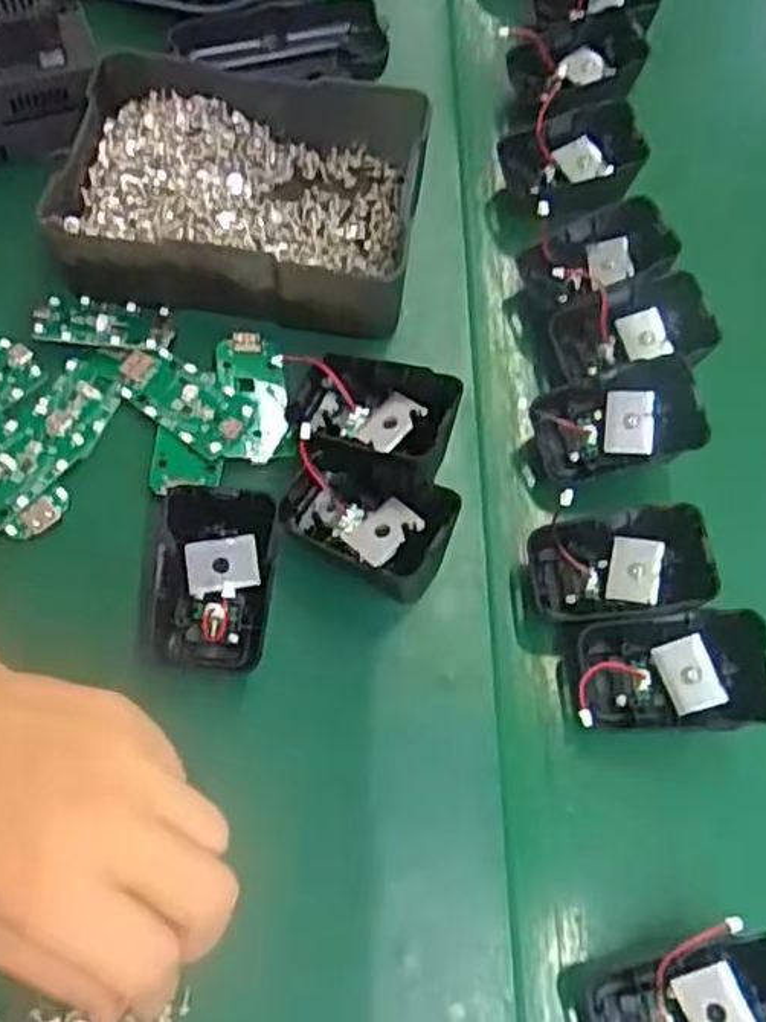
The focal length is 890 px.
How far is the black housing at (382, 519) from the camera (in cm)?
35.5
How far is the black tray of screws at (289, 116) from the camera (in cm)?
41.8
